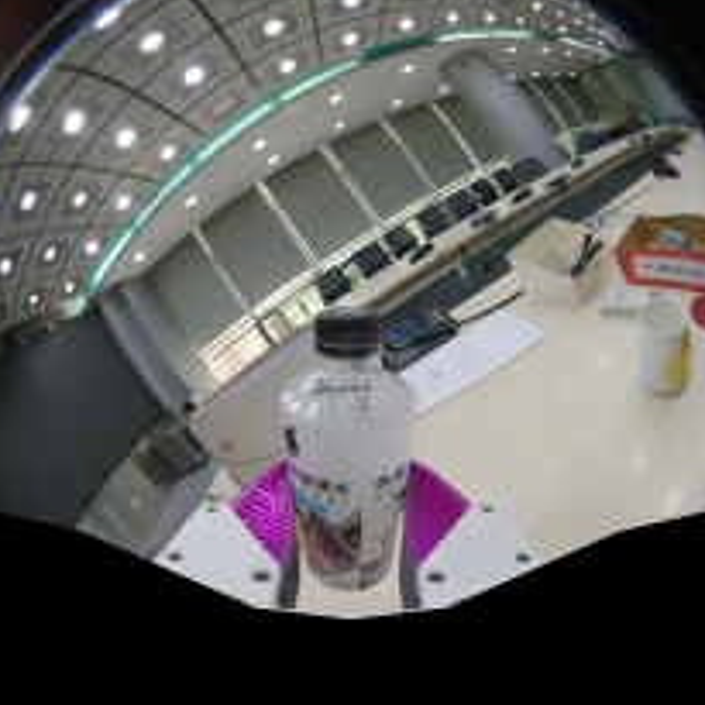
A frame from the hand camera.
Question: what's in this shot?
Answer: A wide-angle view of a clear bottle with a black cap between purple gripper fingers, with papers, boxes and a cup on the table behind it.

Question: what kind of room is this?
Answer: a large conference room

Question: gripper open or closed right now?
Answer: It's partly open, with its fingers on either side of a bottle.

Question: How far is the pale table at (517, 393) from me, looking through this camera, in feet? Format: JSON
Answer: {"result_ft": 1.3}

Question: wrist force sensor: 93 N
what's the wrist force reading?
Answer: The wrist force sensor reads 93 N.

